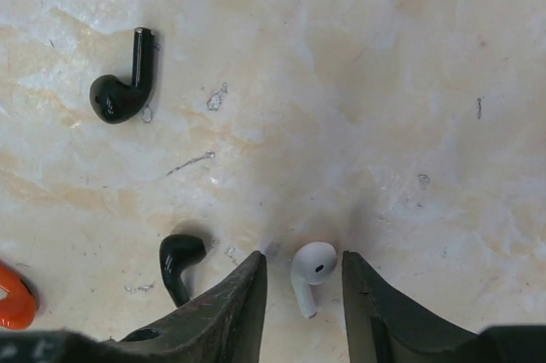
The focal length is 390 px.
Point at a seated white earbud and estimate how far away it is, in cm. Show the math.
Location: (315, 259)
Edge pixels: (290, 269), (322, 282)
Span in pixels = sqrt((322 - 290)**2 + (282 - 269)**2) = 35 px
Actual span ~ 1.3 cm
Distance = focal length * actual span / span in pixels = 390 * 1.3 / 35 = 14.5 cm
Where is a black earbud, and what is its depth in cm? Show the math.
Location: (117, 101)
Edge pixels: (99, 117), (154, 48)
Span in pixels = sqrt((154 - 99)**2 + (117 - 48)**2) = 88 px
Actual span ~ 2.9 cm
Distance = focal length * actual span / span in pixels = 390 * 2.9 / 88 = 12.9 cm
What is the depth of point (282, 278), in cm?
15.6
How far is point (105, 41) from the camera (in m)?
0.128
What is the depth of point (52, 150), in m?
0.139
